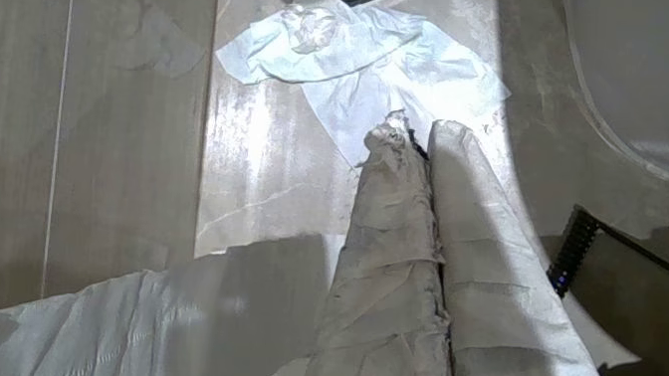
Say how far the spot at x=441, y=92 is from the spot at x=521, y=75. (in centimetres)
About 7.9 centimetres, straight-line.
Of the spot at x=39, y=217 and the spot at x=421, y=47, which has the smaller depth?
The spot at x=39, y=217, it seems.
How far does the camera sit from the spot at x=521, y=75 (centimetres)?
61.2 centimetres or so.
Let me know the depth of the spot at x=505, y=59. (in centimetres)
Maybe 61.3 centimetres.
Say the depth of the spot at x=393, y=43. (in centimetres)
60.4 centimetres or so.
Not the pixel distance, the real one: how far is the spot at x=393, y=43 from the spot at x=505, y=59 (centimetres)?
Close to 10.8 centimetres.
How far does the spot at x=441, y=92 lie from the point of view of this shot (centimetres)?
About 60.8 centimetres.
